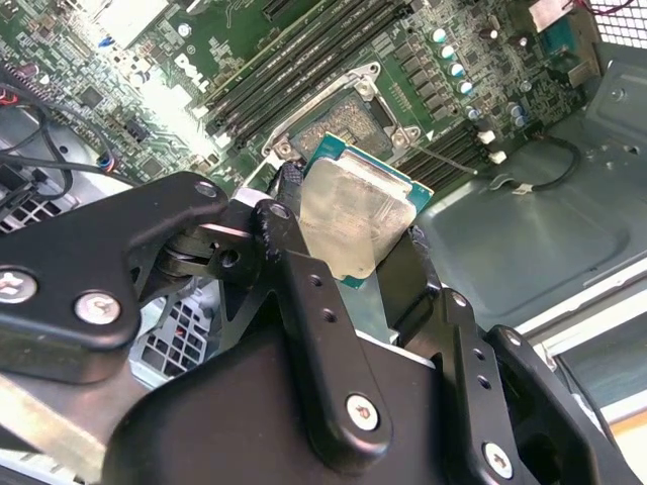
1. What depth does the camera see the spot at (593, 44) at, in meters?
0.245 m
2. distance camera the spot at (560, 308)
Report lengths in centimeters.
19.9 cm
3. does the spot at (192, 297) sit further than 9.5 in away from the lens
yep
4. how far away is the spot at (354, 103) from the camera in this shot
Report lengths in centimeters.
28.0 cm
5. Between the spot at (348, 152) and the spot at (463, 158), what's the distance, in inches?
7.9 in
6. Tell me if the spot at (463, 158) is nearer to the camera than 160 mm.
nope
